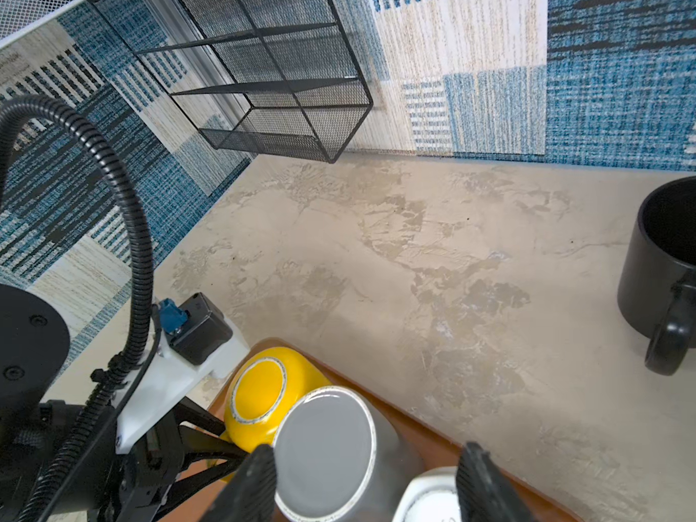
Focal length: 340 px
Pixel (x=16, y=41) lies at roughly fifty-five centimetres from the camera.
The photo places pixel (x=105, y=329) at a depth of sixty-three centimetres.
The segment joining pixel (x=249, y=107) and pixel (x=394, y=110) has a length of thirty-four centimetres.
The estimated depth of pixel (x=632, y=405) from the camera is twenty-five centimetres.
